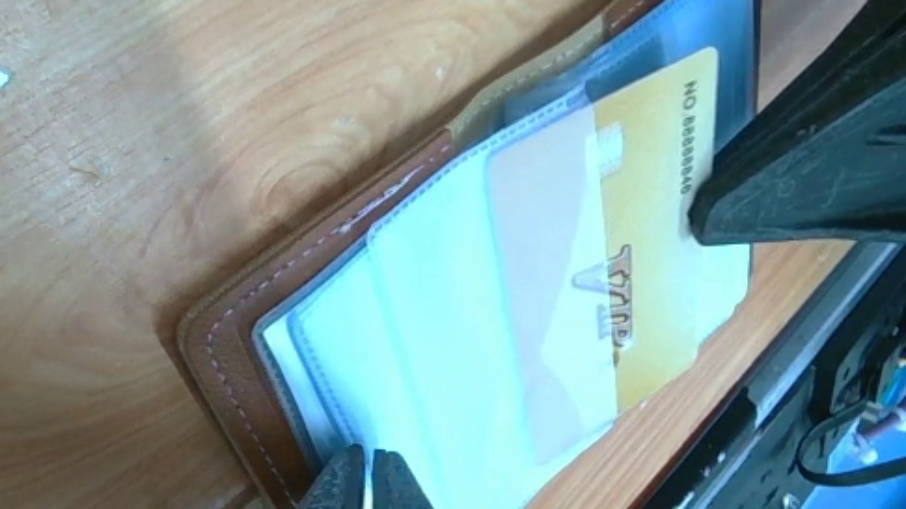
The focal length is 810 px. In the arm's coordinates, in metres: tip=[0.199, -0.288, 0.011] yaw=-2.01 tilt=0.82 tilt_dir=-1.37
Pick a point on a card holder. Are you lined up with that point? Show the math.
Card holder: at (237, 383)
Spot straight below the gripper: (337, 449)
Gap right in the picture ≈ -0.025 m
Gap up in the picture ≈ 0.025 m
Picture right, in the arm's axes = (cos(yaw), sin(yaw)) = (cos(-2.01), sin(-2.01)) = (-0.425, -0.905)
Picture up, in the arm's axes = (-sin(yaw), cos(yaw)) = (0.905, -0.425)
Move = gap right × picture right + gap up × picture up = -0.025 × (-0.425, -0.905) + 0.025 × (0.905, -0.425) = (0.033, 0.012) m
Target = tip + move = (0.199, -0.288) + (0.033, 0.012) = (0.232, -0.276) m
Length of the move = √(0.033² + 0.012²) = 0.035 m
Lined up (within 0.02 m)? 0.035 ≥ 0.02, so no
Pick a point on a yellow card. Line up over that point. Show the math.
Yellow card: at (655, 116)
Spot straight below the gripper: (337, 449)
Gap right in the picture ≈ 0.067 m
Gap up in the picture ≈ 0.059 m
Picture right, in the arm's axes = (cos(yaw), sin(yaw)) = (cos(-2.01), sin(-2.01)) = (-0.425, -0.905)
Picture up, in the arm's axes = (-sin(yaw), cos(yaw)) = (0.905, -0.425)
Move = gap right × picture right + gap up × picture up = 0.067 × (-0.425, -0.905) + 0.059 × (0.905, -0.425) = (0.025, -0.086) m
Target = tip + move = (0.199, -0.288) + (0.025, -0.086) = (0.224, -0.374) m
Length of the move = √(0.025² + (-0.086)²) = 0.090 m
Lined up before the move (within 0.02 m)? 0.090 ≥ 0.02, so no
